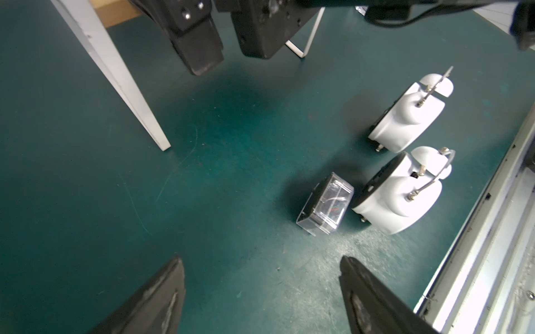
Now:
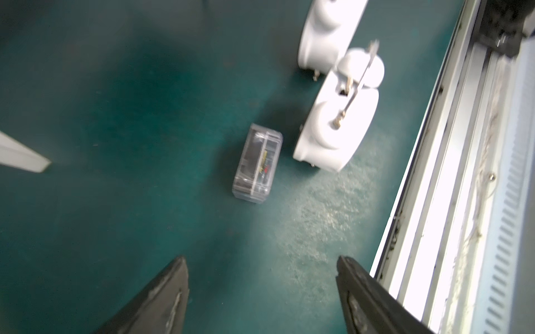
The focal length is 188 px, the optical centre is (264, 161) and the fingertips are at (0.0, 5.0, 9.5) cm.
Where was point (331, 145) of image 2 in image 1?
[402, 212]
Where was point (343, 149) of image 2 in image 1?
[407, 218]
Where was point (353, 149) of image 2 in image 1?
[412, 222]
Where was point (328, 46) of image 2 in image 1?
[401, 133]
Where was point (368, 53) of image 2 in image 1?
[442, 155]
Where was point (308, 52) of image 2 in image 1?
[382, 131]
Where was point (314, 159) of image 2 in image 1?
[374, 216]
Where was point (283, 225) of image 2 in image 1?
[327, 262]
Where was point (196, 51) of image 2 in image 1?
[288, 99]
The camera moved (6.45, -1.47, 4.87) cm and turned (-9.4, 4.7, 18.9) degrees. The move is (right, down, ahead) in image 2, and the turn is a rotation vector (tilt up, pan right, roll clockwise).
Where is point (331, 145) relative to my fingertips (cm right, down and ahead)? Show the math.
Same point in image 1: (402, 212)
Lens distortion: small
Without the rotation = (402, 212) rotated by (9.4, -4.7, -18.9) degrees = (382, 137)
Disparity in x = 382 - 331 = 51 px
Pixels from centre = 382 - 264 = 118 px
Depth = (focal length * move right - pixels from centre * move ahead) / disparity = (188 * 6.45 - 118 * 4.87) / 51 = (1212.6 - 574.66) / 51 = 637.94 / 51 = 12.5 cm
Right of the camera = (x - centre x) * depth / focal length = (331 - 264) * 12.5 / 188 = 4.5 cm
Down from the camera = (y - centre y) * depth / focal length = (145 - 161) * 12.5 / 188 = -1.1 cm
From the fingertips = (right, down, depth) - fingertips = (4.5, -1.1, 12.5) - (0.0, 5.0, 9.5) = (4.5, -6.1, 3.0) cm
Is that point where the fingertips would close? no
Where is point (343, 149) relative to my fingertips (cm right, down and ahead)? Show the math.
Same point in image 1: (407, 218)
Lens distortion: small
Without the rotation = (407, 218) rotated by (9.4, -4.7, -18.9) degrees = (387, 141)
Disparity in x = 387 - 343 = 44 px
Pixels from centre = 387 - 264 = 123 px
Depth = (focal length * move right - pixels from centre * move ahead) / disparity = (188 * 6.45 - 123 * 4.87) / 44 = (1212.6 - 599.01) / 44 = 613.59 / 44 = 13.9 cm
Right of the camera = (x - centre x) * depth / focal length = (343 - 264) * 13.9 / 188 = 5.8 cm
Down from the camera = (y - centre y) * depth / focal length = (149 - 161) * 13.9 / 188 = -0.9 cm
From the fingertips = (right, down, depth) - fingertips = (5.8, -0.9, 13.9) - (0.0, 5.0, 9.5) = (5.8, -5.9, 4.4) cm
Is that point where the fingertips would close? no
